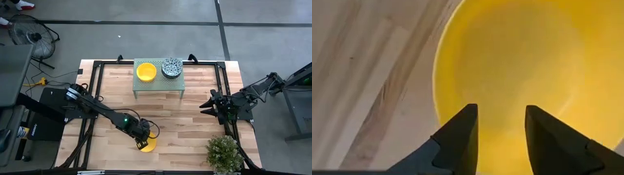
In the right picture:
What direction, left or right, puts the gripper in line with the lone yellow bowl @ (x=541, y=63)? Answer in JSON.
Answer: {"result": "right"}
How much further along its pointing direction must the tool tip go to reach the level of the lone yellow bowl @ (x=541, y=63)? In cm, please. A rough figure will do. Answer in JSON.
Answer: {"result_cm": 7}
